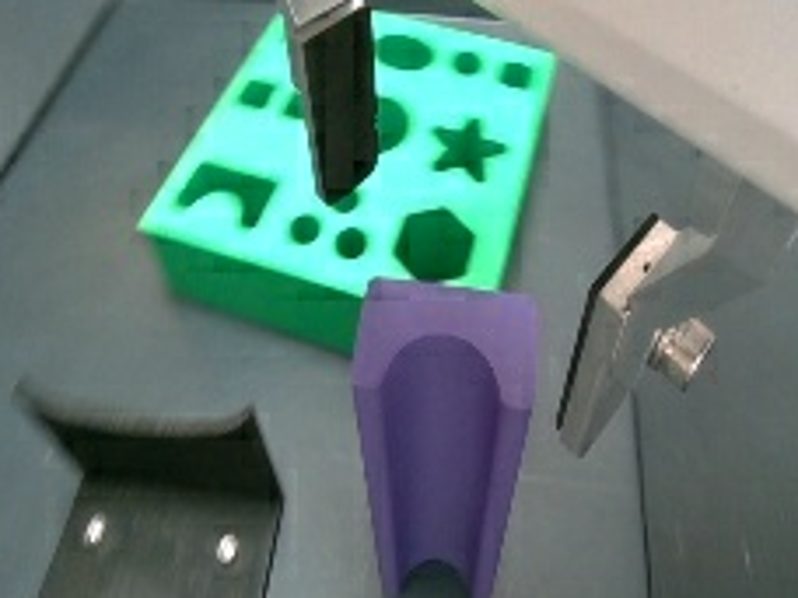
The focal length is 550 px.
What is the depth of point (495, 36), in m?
0.53
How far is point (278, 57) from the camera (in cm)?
42.9
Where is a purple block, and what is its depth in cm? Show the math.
Pixel: (446, 379)
Endpoints: (362, 436), (519, 454)
Size in the image = sqrt((519 - 362)**2 + (454 - 436)**2) = 158 px
True size ~ 5.4 cm
Distance = focal length * true size / size in the image = 550 * 5.4 / 158 = 18.8 cm
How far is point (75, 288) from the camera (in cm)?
39.0
